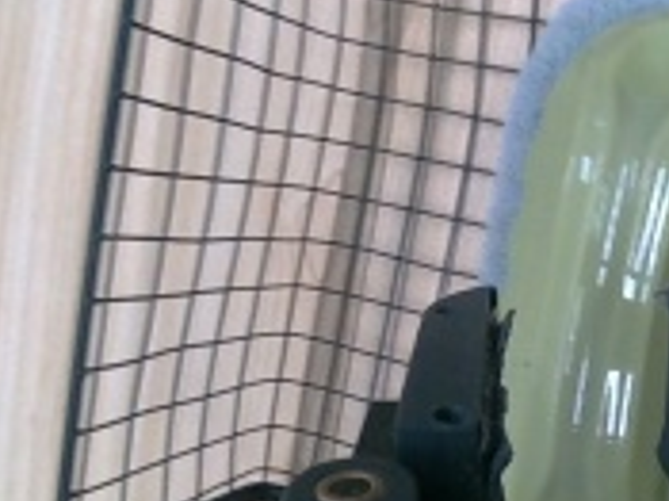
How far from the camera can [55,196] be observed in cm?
27.8

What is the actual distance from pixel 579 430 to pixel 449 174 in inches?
3.50

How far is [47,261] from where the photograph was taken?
0.281 meters

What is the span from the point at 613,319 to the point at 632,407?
16 mm

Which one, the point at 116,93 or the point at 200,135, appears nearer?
the point at 116,93

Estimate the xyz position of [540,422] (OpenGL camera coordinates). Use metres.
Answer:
(0.039, -0.032, -0.150)

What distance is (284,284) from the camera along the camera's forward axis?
0.236m

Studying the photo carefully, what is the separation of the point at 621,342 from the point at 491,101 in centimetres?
9.0

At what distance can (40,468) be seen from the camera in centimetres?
29.0

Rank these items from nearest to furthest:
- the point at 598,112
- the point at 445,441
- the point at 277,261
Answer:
the point at 445,441, the point at 598,112, the point at 277,261

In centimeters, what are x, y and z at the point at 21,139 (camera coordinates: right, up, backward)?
(-9.5, 3.4, -28.4)

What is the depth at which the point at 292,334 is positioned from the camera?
23.6cm

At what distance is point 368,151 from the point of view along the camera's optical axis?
0.224 metres

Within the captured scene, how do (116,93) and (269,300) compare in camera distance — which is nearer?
(116,93)

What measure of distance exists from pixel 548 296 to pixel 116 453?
0.167m

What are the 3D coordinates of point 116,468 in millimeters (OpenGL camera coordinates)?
(-66, -68, -269)

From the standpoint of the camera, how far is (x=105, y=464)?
27.1 centimetres

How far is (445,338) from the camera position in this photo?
8.9 centimetres

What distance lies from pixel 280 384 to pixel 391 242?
5.3 centimetres

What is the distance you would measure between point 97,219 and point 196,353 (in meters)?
0.096

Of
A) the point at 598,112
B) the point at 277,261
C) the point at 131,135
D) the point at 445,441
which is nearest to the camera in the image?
the point at 445,441

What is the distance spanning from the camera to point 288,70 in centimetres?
23.5

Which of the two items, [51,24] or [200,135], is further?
[51,24]
